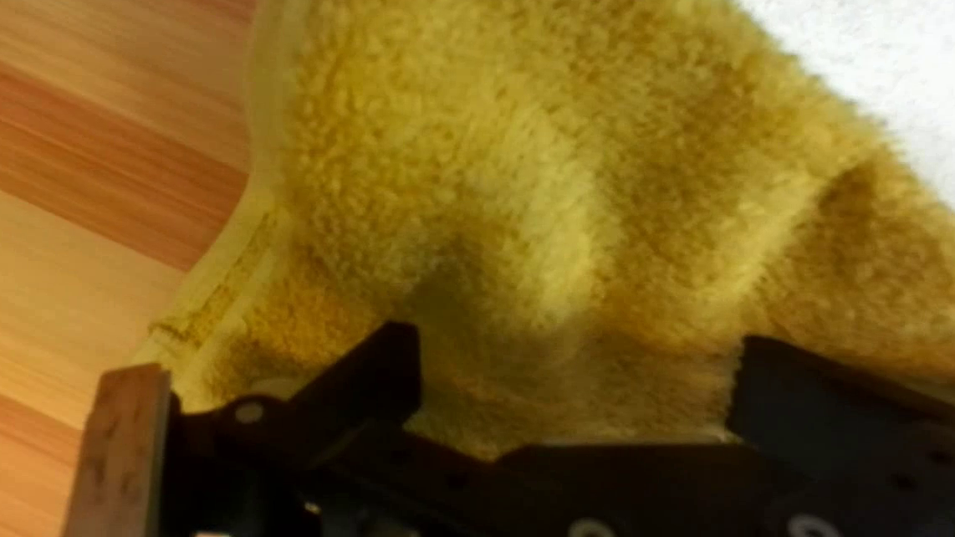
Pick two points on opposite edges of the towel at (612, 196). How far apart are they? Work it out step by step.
True span ≈ 13.7 cm
Edge pixels: (242, 196), (936, 196)
Span in pixels = 936 - 242 = 694 px
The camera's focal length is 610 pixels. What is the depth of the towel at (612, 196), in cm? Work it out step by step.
Distance = focal length · true span / span in pixels = 610 · 13.7 / 694 = 12.0 cm
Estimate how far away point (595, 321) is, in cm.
13.3
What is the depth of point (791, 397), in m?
0.117
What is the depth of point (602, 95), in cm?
11.7
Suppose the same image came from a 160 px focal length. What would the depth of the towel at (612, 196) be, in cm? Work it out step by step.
Distance = focal length · true span / span in pixels = 160 · 13.7 / 694 = 3.2 cm
